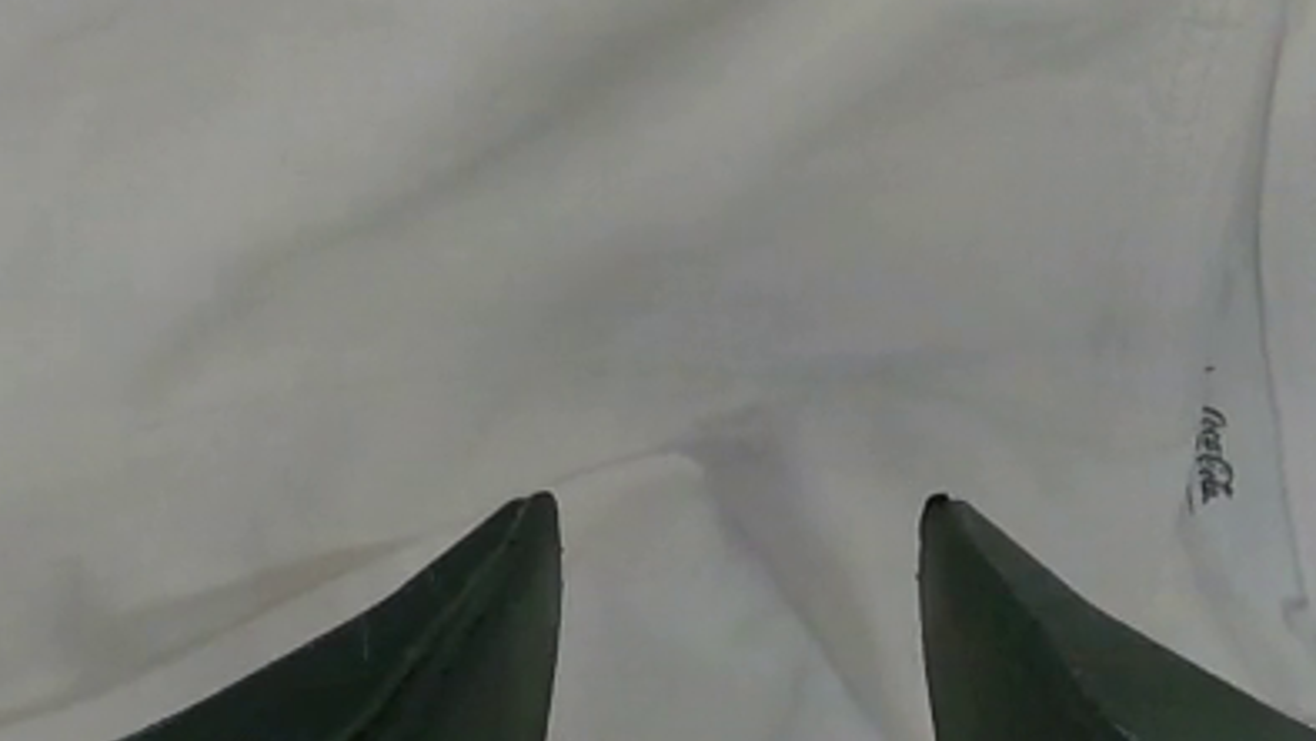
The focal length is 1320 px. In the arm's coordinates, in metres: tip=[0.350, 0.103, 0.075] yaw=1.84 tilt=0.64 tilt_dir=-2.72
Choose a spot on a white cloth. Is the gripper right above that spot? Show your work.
White cloth: at (696, 101)
Spot straight below the gripper: (788, 385)
Gap right in the image: about -0.014 m
Gap up in the image: about 0.045 m
Image right, in the arm's axes = (cos(yaw), sin(yaw)) = (cos(1.84), sin(1.84)) = (-0.266, 0.964)
Image up, in the arm's axes = (-sin(yaw), cos(yaw)) = (-0.964, -0.266)
Move = gap right * image right + gap up * image up = -0.014 * (-0.266, 0.964) + 0.045 * (-0.964, -0.266) = (-0.040, -0.025) m
Target = tip + move = (0.350, 0.103) + (-0.040, -0.025) = (0.310, 0.078) m
Distance to move = sqrt((-0.040)^2 + (-0.025)^2) = 0.047 m
Lined up (within 0.02 m)? 0.047 >= 0.02, so no
